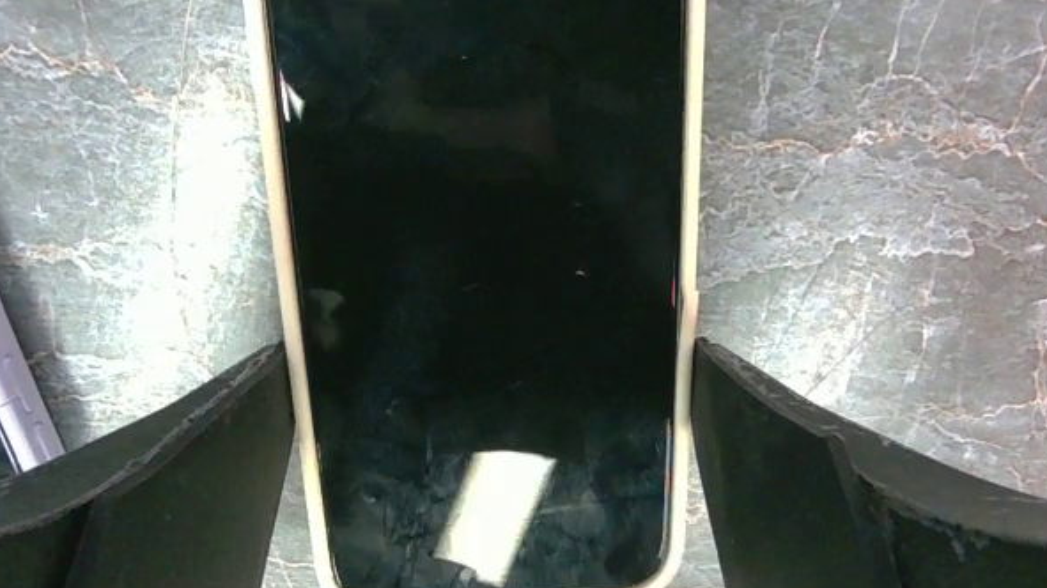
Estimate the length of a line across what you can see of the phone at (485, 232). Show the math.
True size: about 7.7 cm
Edge pixels: (273, 232), (697, 232)
Apparent size = 697 - 273 = 424 px
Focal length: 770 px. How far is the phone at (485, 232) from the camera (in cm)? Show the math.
Depth = focal length * true size / apparent size = 770 * 7.7 / 424 = 14.0 cm
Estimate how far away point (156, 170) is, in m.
0.140
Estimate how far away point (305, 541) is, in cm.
16.5
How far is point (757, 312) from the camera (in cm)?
15.8
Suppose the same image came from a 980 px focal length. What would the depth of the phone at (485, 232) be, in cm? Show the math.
Depth = focal length * true size / apparent size = 980 * 7.7 / 424 = 17.8 cm
